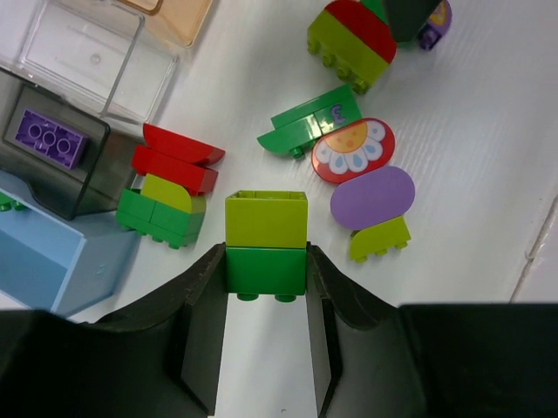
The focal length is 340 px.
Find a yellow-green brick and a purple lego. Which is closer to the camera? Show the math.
Yellow-green brick: at (268, 219), depth ≈ 13.0 cm
Purple lego: at (49, 138), depth ≈ 30.7 cm
Depths: 13.0 < 30.7
Answer: yellow-green brick
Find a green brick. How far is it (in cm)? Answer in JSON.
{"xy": [256, 270], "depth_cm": 13.3}
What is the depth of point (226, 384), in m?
0.308
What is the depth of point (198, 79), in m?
0.302
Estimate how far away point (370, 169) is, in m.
0.252
